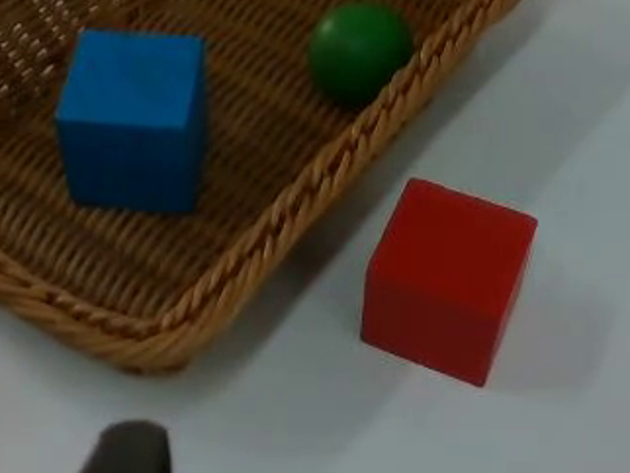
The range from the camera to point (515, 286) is 42.4 cm.
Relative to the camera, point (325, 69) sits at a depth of 49.6 cm.
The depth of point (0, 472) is 42.4 cm.
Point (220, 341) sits 46.2 cm from the camera.
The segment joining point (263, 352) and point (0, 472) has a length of 10.6 cm.
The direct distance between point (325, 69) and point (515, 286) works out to 13.0 cm.
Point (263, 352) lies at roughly 45.8 cm from the camera.
